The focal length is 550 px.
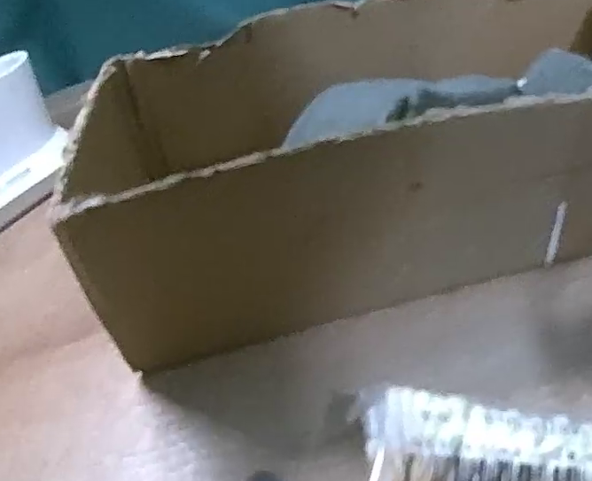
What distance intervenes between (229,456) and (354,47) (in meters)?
0.175

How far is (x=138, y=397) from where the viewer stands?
0.550ft

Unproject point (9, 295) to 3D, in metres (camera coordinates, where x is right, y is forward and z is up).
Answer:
(-0.136, 0.230, -0.018)

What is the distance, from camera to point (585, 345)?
14.6 centimetres

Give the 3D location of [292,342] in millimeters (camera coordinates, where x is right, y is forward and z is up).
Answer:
(-1, 171, -32)

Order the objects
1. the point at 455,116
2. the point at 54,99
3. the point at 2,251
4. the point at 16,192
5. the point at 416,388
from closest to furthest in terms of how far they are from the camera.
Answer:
1. the point at 455,116
2. the point at 416,388
3. the point at 2,251
4. the point at 16,192
5. the point at 54,99

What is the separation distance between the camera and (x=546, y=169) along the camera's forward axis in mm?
143

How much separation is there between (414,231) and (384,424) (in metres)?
0.066

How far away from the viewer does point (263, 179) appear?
13.1 cm

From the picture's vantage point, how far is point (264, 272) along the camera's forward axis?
153 mm

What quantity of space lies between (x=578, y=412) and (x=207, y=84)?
19.4 centimetres

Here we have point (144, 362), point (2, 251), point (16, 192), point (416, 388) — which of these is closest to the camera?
point (416, 388)

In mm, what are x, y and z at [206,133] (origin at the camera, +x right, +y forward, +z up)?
(-42, 244, 49)

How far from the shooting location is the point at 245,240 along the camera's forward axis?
0.143 meters

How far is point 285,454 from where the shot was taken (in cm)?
14.0

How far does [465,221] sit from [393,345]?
43 millimetres

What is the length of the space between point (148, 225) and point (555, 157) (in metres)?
0.110

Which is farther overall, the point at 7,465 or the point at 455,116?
the point at 7,465

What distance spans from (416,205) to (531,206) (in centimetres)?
3.7

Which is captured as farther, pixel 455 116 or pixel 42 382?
pixel 42 382

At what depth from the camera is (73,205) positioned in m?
0.127

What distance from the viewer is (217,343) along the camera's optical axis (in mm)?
170

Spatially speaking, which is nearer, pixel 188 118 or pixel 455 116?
pixel 455 116
